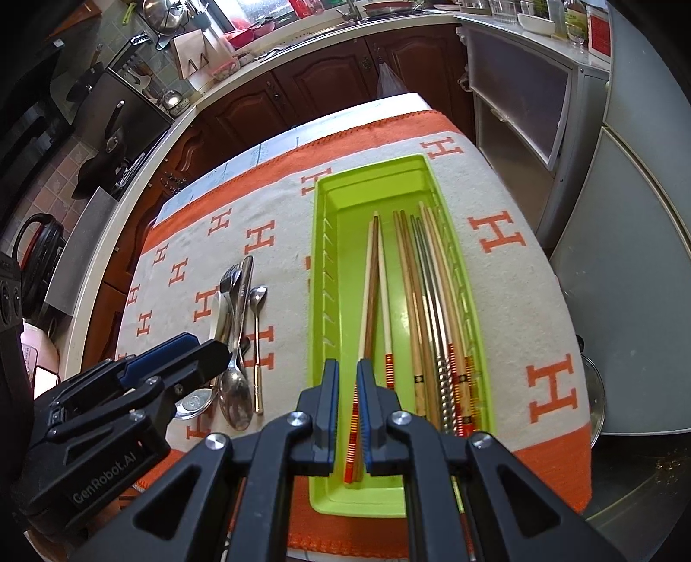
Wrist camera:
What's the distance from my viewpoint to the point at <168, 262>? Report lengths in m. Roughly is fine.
About 0.40m.
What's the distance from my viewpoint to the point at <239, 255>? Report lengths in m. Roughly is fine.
About 0.33m.
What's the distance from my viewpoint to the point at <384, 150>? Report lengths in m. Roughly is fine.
About 0.32m.
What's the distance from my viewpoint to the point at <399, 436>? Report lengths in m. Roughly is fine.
About 0.07m.
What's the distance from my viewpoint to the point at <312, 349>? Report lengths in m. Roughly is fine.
About 0.18m.
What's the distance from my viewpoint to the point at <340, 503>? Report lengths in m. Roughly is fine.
About 0.14m.
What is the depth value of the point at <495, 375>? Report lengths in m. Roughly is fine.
Depth: 0.17m.
